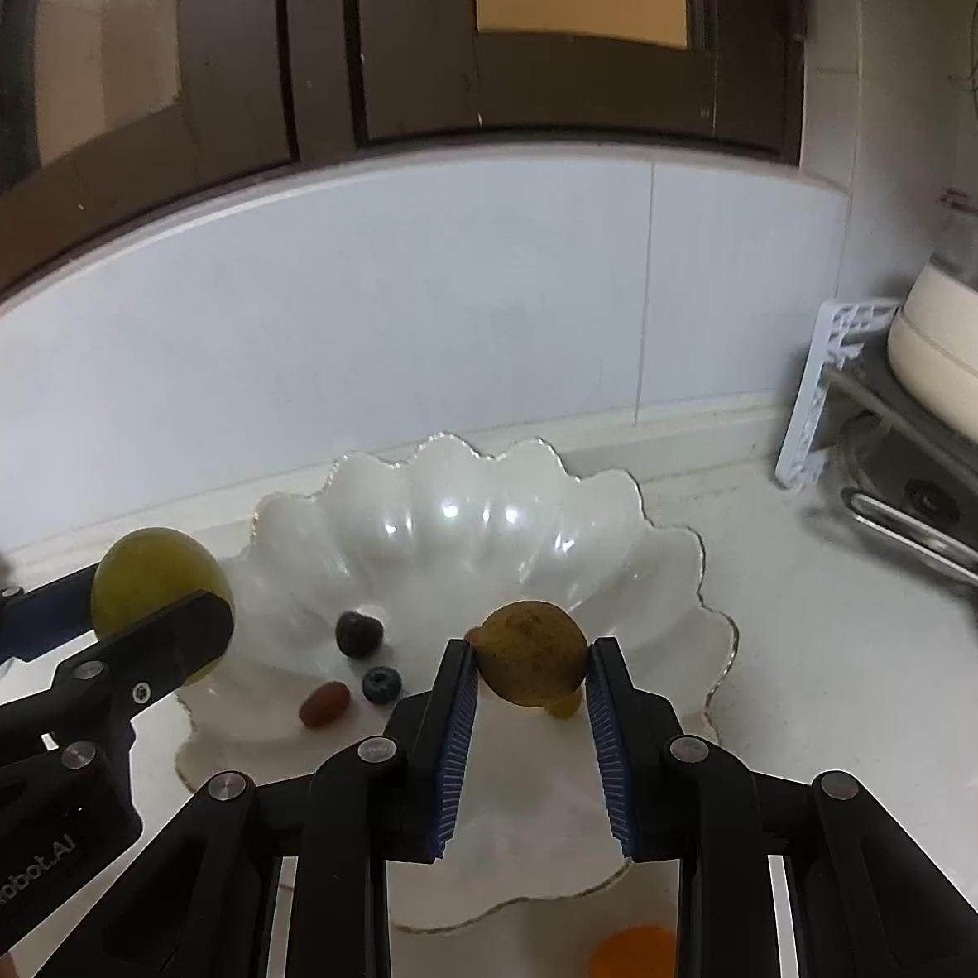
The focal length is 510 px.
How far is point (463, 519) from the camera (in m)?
0.33
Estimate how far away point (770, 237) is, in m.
0.30
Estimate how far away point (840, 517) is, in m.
0.37
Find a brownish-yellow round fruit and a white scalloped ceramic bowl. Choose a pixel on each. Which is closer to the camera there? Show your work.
Brownish-yellow round fruit: pixel (530, 647), depth ≈ 11.2 cm
White scalloped ceramic bowl: pixel (438, 539), depth ≈ 33.2 cm
Compare the depths: 11.2 < 33.2
Closer: brownish-yellow round fruit
